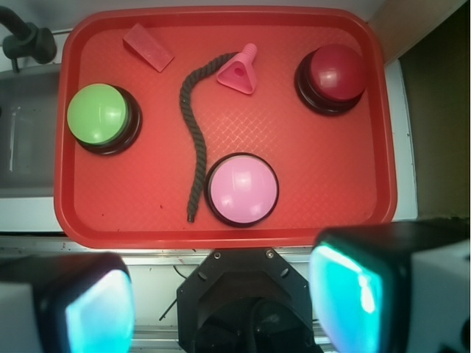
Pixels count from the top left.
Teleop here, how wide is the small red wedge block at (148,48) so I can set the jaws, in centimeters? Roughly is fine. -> 3 centimeters
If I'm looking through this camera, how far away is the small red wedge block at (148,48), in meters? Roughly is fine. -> 0.30 meters
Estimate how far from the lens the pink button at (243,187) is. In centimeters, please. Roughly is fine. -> 25 centimeters
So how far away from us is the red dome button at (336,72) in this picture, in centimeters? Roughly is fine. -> 26 centimeters
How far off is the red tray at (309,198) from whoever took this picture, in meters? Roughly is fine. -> 0.29 meters
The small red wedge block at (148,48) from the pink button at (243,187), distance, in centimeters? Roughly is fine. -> 22 centimeters
